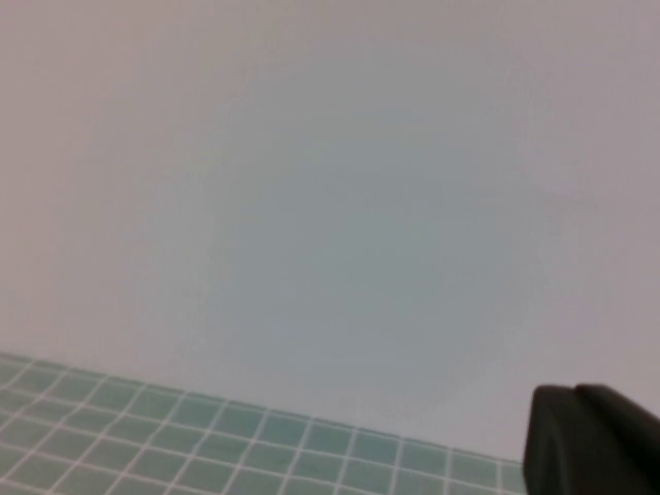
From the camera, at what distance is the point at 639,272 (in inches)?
19.43

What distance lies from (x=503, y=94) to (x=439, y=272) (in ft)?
0.512

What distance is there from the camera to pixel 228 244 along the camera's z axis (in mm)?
580

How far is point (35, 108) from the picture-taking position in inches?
22.50

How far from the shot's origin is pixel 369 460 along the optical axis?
1.906ft

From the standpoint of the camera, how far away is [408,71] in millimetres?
478

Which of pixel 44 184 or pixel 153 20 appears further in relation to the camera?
pixel 44 184

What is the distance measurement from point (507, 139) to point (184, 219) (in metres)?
0.294

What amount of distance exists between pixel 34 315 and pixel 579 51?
1.894 feet

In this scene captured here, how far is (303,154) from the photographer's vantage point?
527 millimetres

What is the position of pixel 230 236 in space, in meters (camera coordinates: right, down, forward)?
(-0.085, -0.017, 0.575)

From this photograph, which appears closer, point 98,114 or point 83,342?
point 98,114

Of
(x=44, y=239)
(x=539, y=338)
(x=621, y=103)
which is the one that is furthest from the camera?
(x=44, y=239)

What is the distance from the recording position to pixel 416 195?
1.692ft

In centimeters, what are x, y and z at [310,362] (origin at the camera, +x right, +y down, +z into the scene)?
(-1.1, 10.5, 60.2)

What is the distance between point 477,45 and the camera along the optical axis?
1.507 ft

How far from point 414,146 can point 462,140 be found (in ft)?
0.125

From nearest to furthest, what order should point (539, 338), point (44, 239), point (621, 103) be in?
point (621, 103) → point (539, 338) → point (44, 239)

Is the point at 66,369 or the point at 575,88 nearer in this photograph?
the point at 575,88

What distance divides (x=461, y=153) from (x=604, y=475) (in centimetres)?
43.2

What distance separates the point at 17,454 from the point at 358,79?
1.471 feet

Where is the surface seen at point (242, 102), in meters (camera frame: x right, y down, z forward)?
(-0.066, -0.127, 0.522)

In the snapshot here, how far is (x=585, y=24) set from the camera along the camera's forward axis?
17.19 inches
